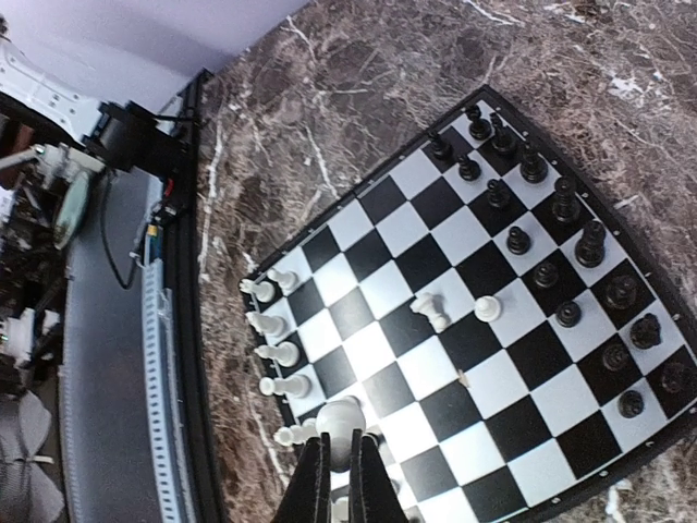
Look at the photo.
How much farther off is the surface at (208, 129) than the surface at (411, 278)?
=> 25.3 centimetres
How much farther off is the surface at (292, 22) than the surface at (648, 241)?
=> 29.6 centimetres
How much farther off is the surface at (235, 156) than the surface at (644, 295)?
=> 27.6 centimetres
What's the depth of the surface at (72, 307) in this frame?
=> 65.7 centimetres
